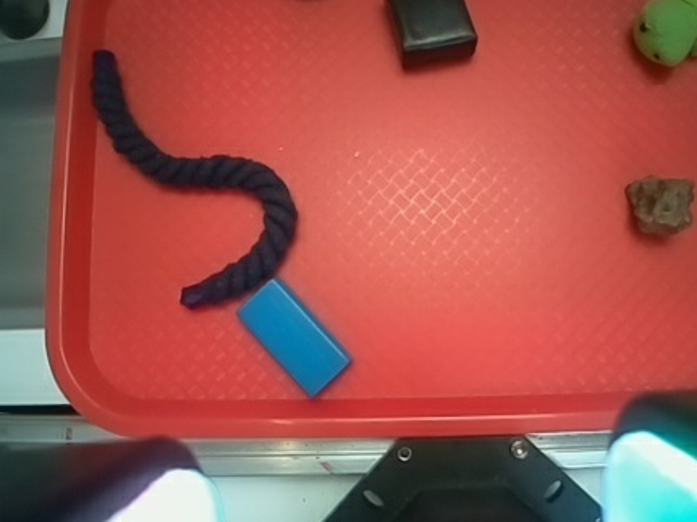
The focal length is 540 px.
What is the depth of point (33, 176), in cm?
30.2
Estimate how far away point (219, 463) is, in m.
0.290
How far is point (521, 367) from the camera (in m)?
0.298
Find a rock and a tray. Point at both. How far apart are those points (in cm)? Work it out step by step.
Rock: pixel (663, 204), depth ≈ 28.3 cm
Tray: pixel (413, 406), depth ≈ 28.8 cm
Difference across the image ≈ 17.3 cm
Depth difference = 28.8 - 28.3 = 0.5 cm
Straight-line distance = √(difference across the image² + depth difference²) = √(17.3² + 0.5²) = 17.3 cm
